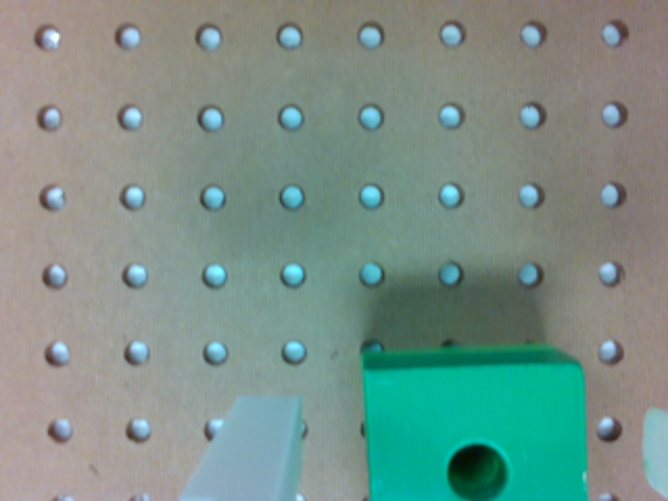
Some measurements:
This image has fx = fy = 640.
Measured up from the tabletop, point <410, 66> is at 0.0 inches.
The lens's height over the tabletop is 8.0 inches.
